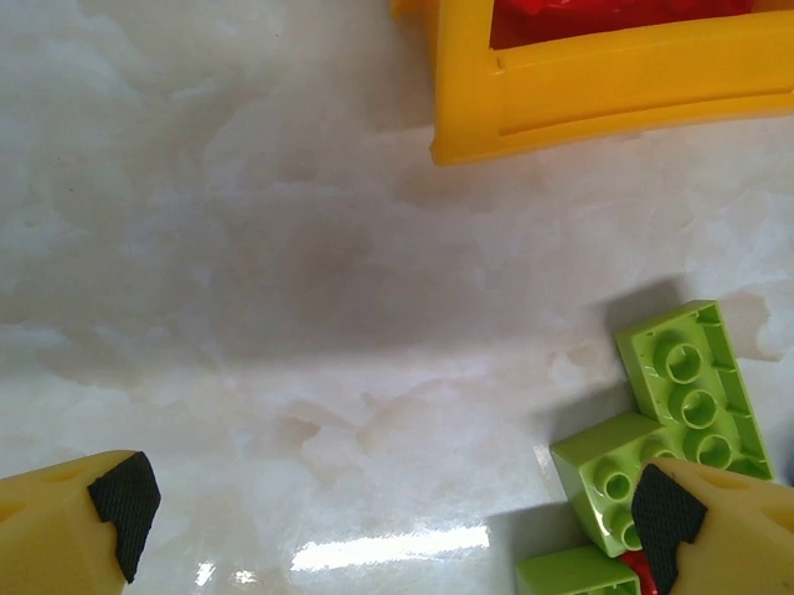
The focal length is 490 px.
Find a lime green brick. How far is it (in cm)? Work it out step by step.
Location: (579, 570)
Opposite edges: (515, 570), (632, 570)
Size in pixels = 632 - 515 = 117 px
Real size ~ 3.5 cm
Depth = focal length * real size / size in pixels = 490 * 3.5 / 117 = 14.7 cm
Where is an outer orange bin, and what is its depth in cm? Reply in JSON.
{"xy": [505, 102], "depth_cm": 11.7}
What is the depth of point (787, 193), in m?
0.171
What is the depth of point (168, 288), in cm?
14.7
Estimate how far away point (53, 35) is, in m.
0.141
